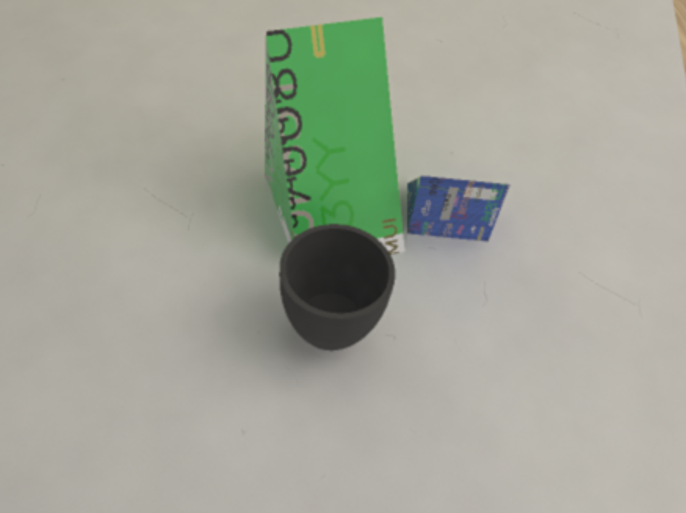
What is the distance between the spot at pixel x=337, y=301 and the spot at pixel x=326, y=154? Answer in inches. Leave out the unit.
2.7
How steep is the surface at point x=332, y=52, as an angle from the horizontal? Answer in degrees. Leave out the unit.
53
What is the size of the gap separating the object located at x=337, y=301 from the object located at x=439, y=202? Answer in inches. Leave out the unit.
1.7
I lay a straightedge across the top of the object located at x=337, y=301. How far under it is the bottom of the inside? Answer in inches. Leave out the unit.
1.5
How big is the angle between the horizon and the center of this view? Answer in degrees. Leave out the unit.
53
